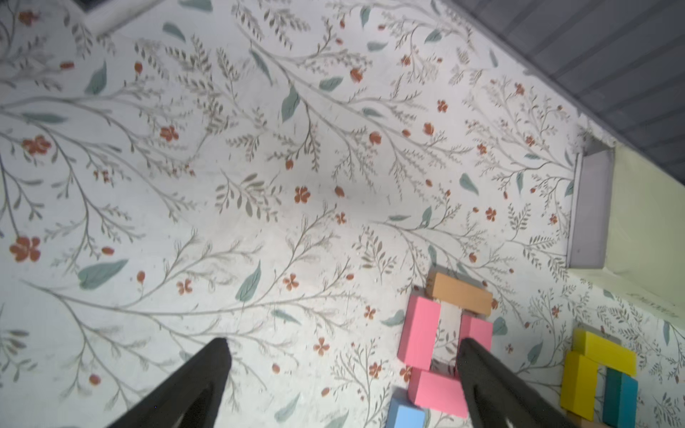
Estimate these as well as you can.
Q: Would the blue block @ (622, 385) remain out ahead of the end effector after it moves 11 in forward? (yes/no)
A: no
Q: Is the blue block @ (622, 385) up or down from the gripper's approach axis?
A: It's down in the gripper's frame.
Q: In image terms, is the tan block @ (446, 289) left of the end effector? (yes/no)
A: no
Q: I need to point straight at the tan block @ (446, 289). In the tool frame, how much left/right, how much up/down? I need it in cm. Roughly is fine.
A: You'd move 11 cm right and 9 cm down.
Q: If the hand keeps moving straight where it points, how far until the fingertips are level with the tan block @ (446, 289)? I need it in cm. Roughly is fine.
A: About 13 cm along the axis.
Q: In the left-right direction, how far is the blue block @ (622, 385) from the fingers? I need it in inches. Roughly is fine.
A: It's 13 in right.
